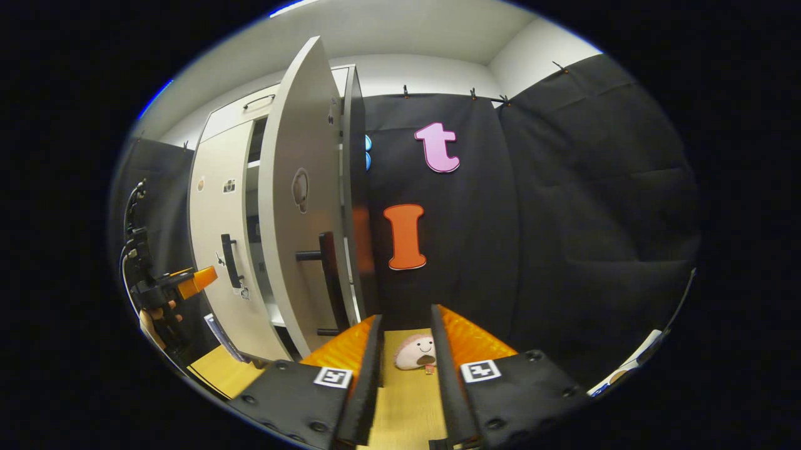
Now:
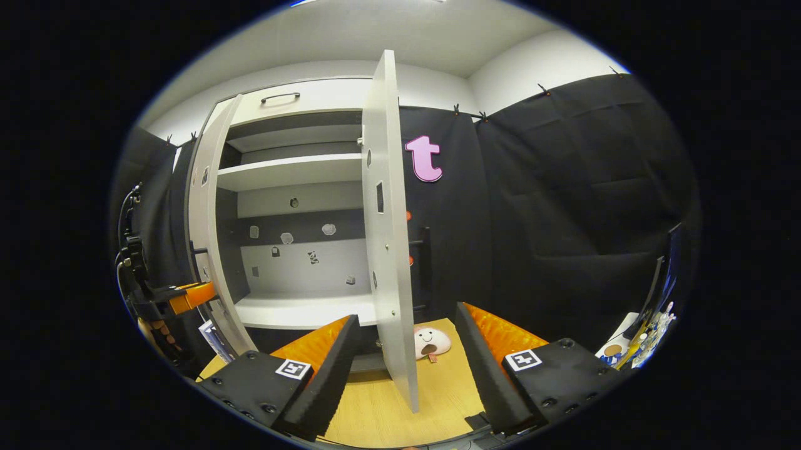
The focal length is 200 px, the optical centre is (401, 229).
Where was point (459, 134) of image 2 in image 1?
[479, 120]
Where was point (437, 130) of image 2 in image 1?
[453, 116]
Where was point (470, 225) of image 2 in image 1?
[494, 222]
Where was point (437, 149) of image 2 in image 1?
[452, 136]
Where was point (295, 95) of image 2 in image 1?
[272, 97]
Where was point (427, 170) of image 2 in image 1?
[442, 159]
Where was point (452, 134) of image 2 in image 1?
[470, 120]
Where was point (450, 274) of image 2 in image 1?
[469, 276]
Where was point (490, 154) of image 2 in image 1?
[516, 140]
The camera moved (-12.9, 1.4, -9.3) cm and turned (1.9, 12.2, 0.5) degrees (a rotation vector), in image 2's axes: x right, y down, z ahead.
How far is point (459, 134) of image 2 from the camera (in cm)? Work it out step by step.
Same point in image 1: (479, 120)
Lens distortion: too large to triangulate
Depth by eye ≈ 102.6 cm
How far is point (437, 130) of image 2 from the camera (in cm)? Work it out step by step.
Same point in image 1: (453, 116)
Lens distortion: too large to triangulate
Depth by eye ≈ 98.0 cm
